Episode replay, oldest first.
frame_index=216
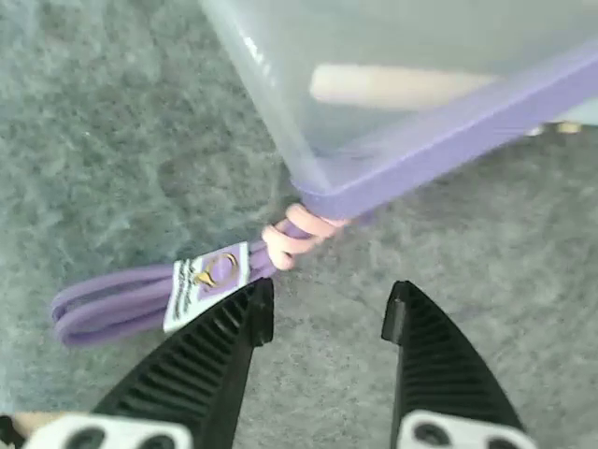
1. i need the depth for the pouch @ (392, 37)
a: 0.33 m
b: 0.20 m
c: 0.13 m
c
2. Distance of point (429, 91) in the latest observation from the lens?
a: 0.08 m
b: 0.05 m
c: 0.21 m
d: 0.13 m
d
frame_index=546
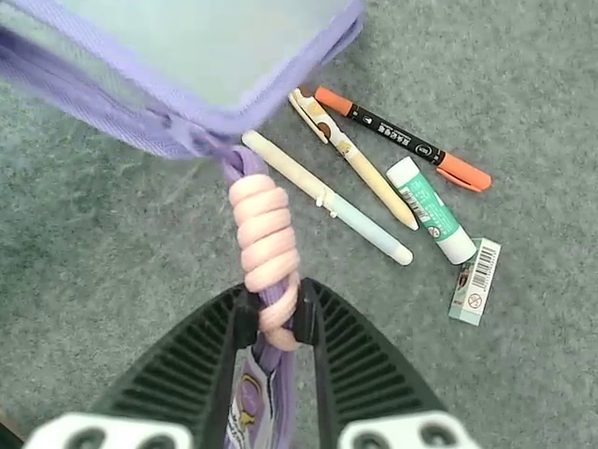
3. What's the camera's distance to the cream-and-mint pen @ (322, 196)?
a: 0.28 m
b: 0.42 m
a
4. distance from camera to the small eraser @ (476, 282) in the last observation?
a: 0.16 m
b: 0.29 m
b
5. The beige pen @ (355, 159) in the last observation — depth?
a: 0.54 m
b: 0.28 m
b
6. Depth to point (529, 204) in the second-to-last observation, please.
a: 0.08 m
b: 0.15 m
b
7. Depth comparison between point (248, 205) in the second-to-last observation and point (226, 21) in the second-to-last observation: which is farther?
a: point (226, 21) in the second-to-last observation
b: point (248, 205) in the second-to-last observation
b
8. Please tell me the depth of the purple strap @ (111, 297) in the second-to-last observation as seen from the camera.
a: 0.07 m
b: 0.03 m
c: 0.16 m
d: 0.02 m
c
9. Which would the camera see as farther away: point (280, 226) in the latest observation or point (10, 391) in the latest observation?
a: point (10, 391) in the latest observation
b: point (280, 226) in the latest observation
a
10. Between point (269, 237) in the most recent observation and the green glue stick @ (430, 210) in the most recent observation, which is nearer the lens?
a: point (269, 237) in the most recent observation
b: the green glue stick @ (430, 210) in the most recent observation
a
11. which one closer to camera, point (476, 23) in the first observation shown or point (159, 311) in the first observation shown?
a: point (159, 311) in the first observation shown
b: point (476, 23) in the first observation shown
b
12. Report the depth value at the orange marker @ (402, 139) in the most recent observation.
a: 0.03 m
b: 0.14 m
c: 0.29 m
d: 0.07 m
c
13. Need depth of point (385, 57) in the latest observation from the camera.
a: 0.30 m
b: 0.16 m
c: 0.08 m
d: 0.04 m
a
